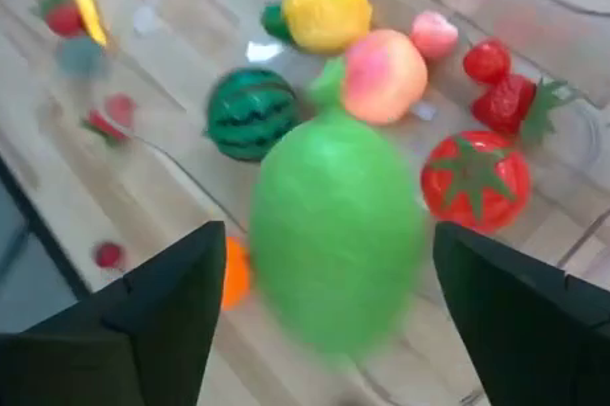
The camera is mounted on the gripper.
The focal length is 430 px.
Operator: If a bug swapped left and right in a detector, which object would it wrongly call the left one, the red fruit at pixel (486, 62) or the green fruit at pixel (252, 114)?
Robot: The red fruit.
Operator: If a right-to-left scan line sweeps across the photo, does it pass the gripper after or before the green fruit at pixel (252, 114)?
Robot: Before.
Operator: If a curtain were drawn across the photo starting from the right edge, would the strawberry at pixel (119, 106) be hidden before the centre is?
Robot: No.
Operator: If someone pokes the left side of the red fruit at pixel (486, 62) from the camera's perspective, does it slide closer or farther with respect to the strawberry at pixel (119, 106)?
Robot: Farther.
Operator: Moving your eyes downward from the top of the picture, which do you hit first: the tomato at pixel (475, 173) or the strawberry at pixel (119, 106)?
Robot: The strawberry.
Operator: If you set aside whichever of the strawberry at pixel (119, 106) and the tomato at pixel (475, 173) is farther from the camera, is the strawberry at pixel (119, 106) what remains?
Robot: No.
